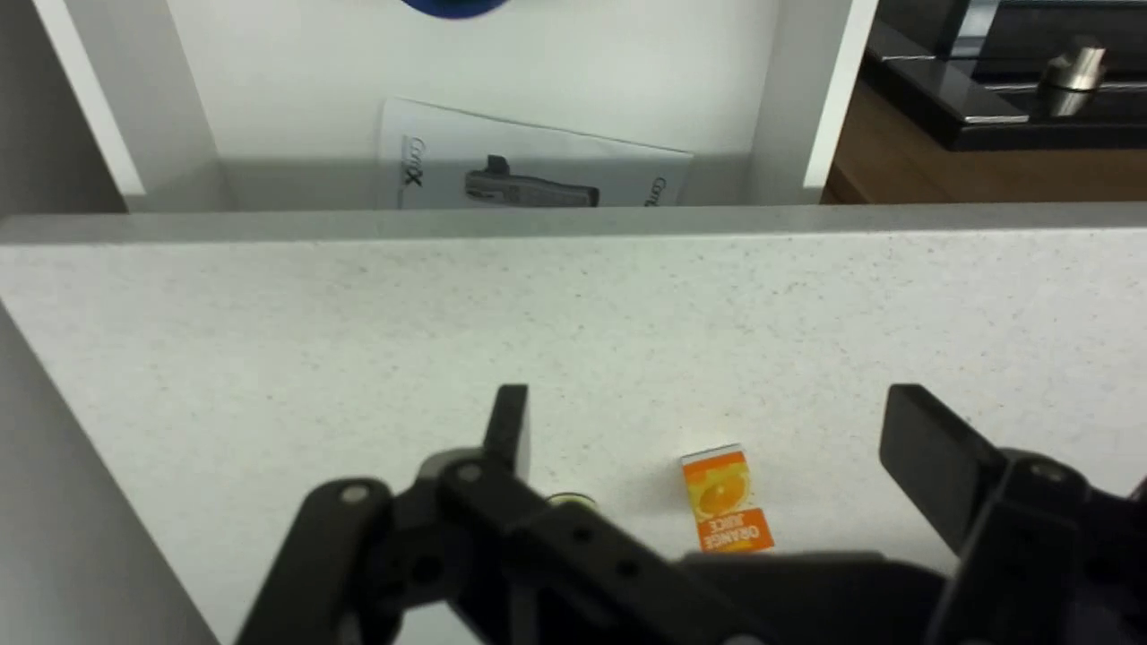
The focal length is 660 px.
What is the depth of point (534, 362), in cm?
36.2
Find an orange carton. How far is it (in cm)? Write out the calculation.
Location: (730, 520)
Opposite edges: (692, 510), (751, 495)
Span in the image = sqrt((751 - 692)^2 + (510 - 495)^2) = 61 px
True span: about 3.5 cm
Distance = focal length * true span / span in the image = 660 * 3.5 / 61 = 37.9 cm
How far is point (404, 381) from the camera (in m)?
0.365
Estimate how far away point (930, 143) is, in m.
0.455
